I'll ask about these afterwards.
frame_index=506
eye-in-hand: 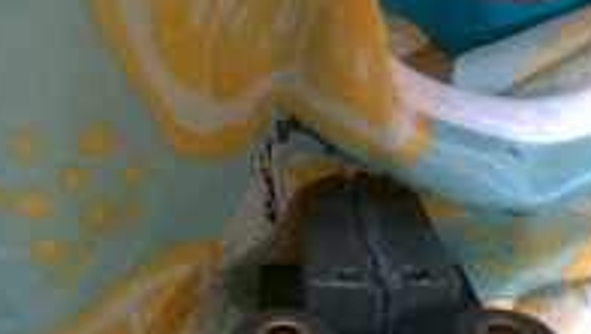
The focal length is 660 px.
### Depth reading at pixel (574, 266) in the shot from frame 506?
about 127 millimeters

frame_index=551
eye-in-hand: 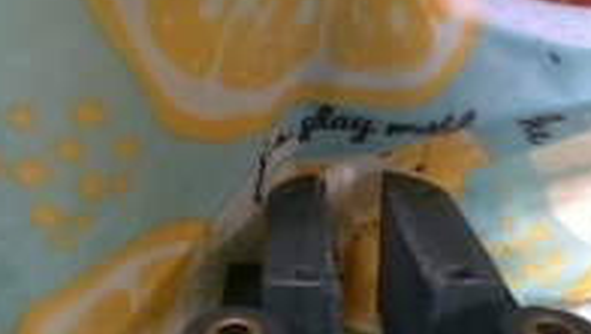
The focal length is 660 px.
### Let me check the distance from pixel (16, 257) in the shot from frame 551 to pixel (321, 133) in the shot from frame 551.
about 46 millimeters

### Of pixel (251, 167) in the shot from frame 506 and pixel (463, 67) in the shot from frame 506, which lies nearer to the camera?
pixel (251, 167) in the shot from frame 506

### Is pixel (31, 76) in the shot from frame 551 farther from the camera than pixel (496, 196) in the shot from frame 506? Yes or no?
no

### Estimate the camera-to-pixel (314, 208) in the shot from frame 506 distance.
about 99 millimeters

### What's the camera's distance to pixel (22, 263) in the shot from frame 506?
about 85 millimeters

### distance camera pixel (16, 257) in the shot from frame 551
about 88 millimeters

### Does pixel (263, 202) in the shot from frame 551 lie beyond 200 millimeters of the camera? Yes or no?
no

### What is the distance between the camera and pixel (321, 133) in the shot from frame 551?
about 99 millimeters

